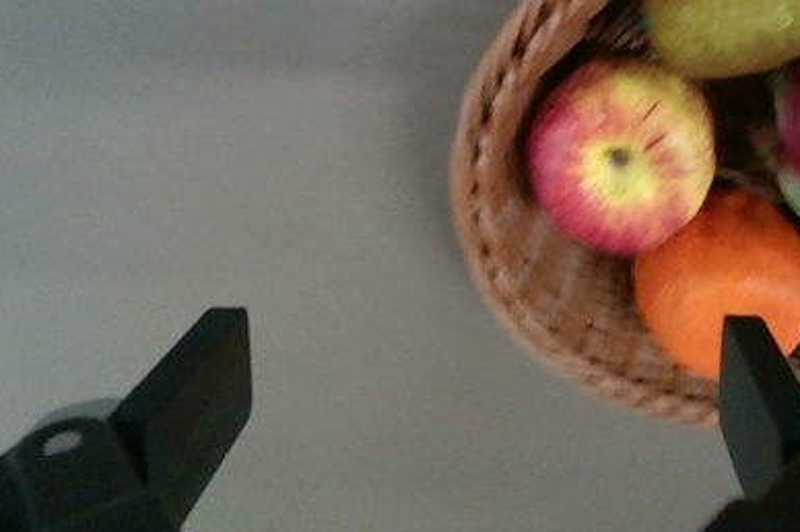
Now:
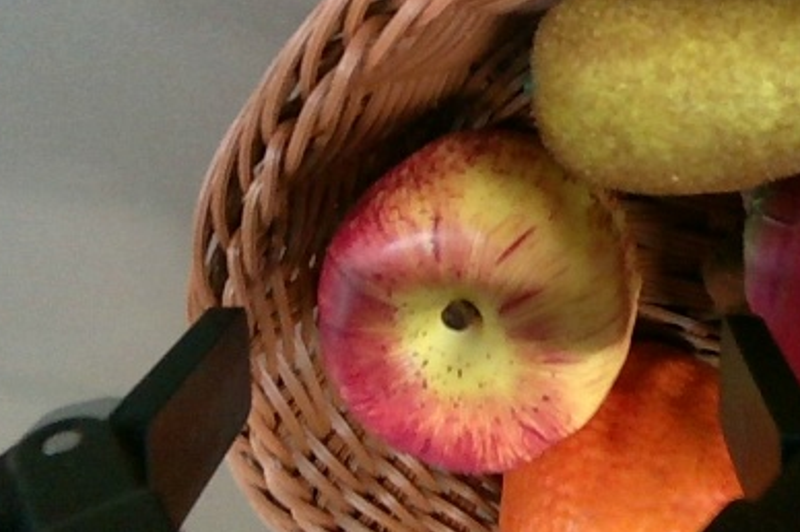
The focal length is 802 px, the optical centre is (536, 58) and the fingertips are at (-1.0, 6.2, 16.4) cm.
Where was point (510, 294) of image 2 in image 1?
[649, 139]
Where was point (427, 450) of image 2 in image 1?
[607, 238]
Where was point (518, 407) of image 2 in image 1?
[659, 204]
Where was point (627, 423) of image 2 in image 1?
[713, 226]
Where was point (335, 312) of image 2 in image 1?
[547, 164]
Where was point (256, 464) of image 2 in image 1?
[494, 272]
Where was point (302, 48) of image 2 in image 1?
[527, 11]
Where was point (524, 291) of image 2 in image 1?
[657, 136]
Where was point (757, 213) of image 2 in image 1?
[781, 83]
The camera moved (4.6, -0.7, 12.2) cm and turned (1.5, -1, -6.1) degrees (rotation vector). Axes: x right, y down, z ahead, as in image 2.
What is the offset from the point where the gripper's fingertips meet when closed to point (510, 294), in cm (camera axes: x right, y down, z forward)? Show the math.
In image 1: (649, 139)
Lens distortion: small
Without the rotation = (649, 139) rotated by (-1.5, 1, 6.1) degrees = (653, 173)
Disparity in x = 653 - 510 = 143 px
Pixels from centre = 653 - 536 = 117 px
Depth = (focal length * move right - pixels from centre * move ahead) / disparity = (802 * 4.6 - 117 * 12.2) / 143 = (3689.2 - 1427.4) / 143 = 2261.8 / 143 = 15.8 cm
Right of the camera = (x - centre x) * depth / focal length = (510 - 536) * 15.8 / 802 = -0.5 cm
Down from the camera = (y - centre y) * depth / focal length = (294 - 58) * 15.8 / 802 = 4.6 cm
Offset = (right, down, depth) - fingertips = (-0.5, 4.6, 15.8) - (-1.0, 6.2, 16.4) = (0.5, -1.6, -0.6) cm
Between the fingers? maybe
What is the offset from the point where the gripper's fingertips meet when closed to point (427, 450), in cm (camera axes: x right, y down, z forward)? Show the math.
In image 1: (607, 238)
Lens distortion: small
Without the rotation = (607, 238) rotated by (-1.5, 1, 6.1) degrees = (601, 268)
Disparity in y = 268 - 450 = -182 px
Pixels from centre = 268 - 58 = 210 px
Depth = (focal length * move down - pixels from centre * move ahead) / disparity = (802 * (-0.7) - 210 * 12.2) / (-182) = (-561.4 - 2562) / (-182) = -3123.4 / (-182) = 17.2 cm
Right of the camera = (x - centre x) * depth / focal length = (427 - 536) * 17.2 / 802 = -2.3 cm
Down from the camera = (y - centre y) * depth / focal length = (450 - 58) * 17.2 / 802 = 8.4 cm
Offset = (right, down, depth) - fingertips = (-2.3, 8.4, 17.2) - (-1.0, 6.2, 16.4) = (-1.3, 2.2, 0.8) cm
Between the fingers? no
